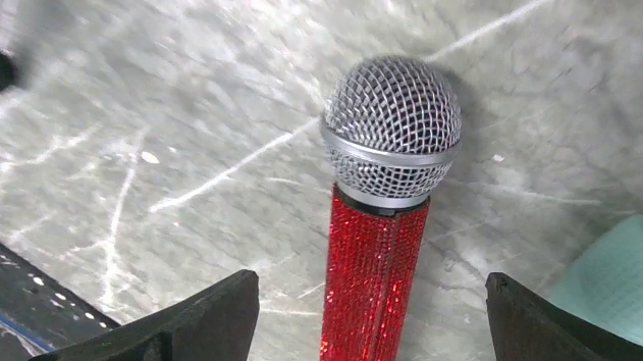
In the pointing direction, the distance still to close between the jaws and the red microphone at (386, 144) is 2.9 cm.
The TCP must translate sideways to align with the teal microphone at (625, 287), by 9.2 cm right.
